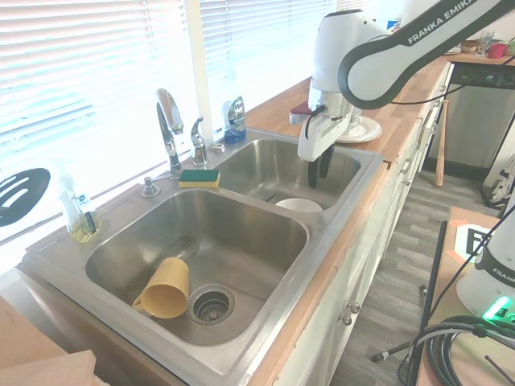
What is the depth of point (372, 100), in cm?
49.7
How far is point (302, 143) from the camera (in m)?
0.619
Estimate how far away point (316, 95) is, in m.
0.619
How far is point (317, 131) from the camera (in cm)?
60.0
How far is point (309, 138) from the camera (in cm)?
60.8
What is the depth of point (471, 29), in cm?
41.7
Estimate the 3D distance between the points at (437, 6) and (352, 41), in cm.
15.2
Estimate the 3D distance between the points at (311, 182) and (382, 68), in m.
0.314
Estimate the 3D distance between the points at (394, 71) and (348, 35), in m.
0.133
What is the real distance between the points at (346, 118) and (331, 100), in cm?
13.7
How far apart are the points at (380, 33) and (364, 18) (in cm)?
3.8
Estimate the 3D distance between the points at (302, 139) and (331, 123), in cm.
9.2
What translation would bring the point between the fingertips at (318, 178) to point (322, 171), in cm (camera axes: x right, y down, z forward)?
1.3, -1.9, 1.8
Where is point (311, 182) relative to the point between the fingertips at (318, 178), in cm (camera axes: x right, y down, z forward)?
-2.2, 1.0, -2.8
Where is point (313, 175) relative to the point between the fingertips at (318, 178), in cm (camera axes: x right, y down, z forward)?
-2.0, -0.5, -4.6
